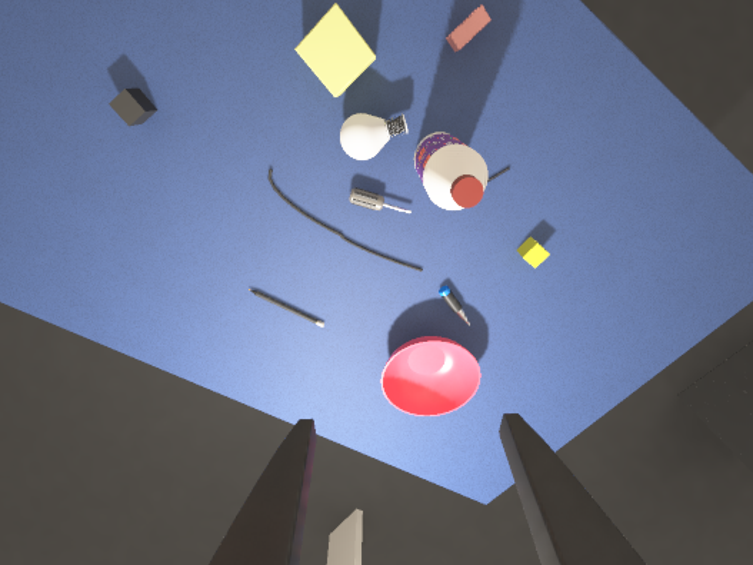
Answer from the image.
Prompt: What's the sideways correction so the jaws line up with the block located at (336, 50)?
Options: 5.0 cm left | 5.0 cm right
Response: 5.0 cm left

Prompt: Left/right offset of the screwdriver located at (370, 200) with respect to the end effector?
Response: 1.5 cm left

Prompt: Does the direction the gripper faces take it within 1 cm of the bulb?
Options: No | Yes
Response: No

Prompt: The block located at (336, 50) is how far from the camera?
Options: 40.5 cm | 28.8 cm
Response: 40.5 cm

